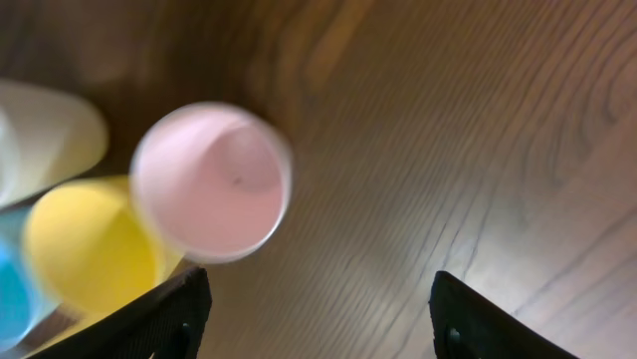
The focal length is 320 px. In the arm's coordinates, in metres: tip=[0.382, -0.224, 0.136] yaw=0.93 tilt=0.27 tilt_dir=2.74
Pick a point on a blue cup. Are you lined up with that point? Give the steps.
Blue cup: at (27, 307)
Going straight down, the gripper lands at: (329, 192)
Error right in the image: about -0.168 m
Error up in the image: about -0.053 m
Image right, in the arm's axes = (cos(yaw), sin(yaw)) = (cos(0.93), sin(0.93)) = (0.598, 0.802)
Image up, in the arm's axes = (-sin(yaw), cos(yaw)) = (-0.802, 0.598)
Move = error right * image right + error up * image up = -0.168 * (0.598, 0.802) + (-0.053) * (-0.802, 0.598) = (-0.058, -0.166) m
Target = tip + move = (0.382, -0.224) + (-0.058, -0.166) = (0.324, -0.390) m
Length of the move = sqrt((-0.058)^2 + (-0.166)^2) = 0.176 m
Lined up (within 0.02 m)? 0.176 >= 0.02, so no
